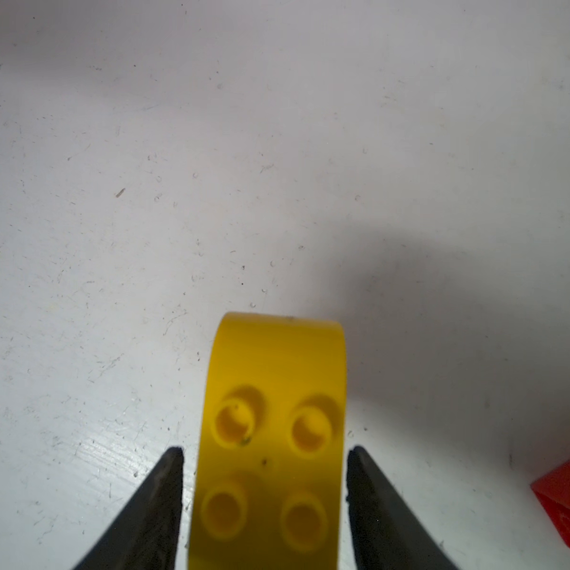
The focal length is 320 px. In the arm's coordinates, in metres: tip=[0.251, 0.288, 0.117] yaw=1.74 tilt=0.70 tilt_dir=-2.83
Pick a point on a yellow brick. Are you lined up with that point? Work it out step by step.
Yellow brick: at (271, 395)
Going straight down, the gripper lands at: (267, 464)
Error right in the picture ≈ 0.004 m
Error up in the picture ≈ 0.021 m
Picture right, in the arm's axes = (cos(yaw), sin(yaw)) = (cos(1.74), sin(1.74)) = (-0.168, 0.986)
Picture up, in the arm's axes = (-sin(yaw), cos(yaw)) = (-0.986, -0.168)
Move = error right · picture right + error up · picture up = 0.004 · (-0.168, 0.986) + 0.021 · (-0.986, -0.168) = (-0.021, 0.000) m
New position = tip + move = (0.251, 0.288) + (-0.021, 0.000) = (0.230, 0.288) m
Length of the move = √((-0.021)² + 0.000²) = 0.021 m
Lined up (within 0.02 m)? 0.021 ≥ 0.02, so no
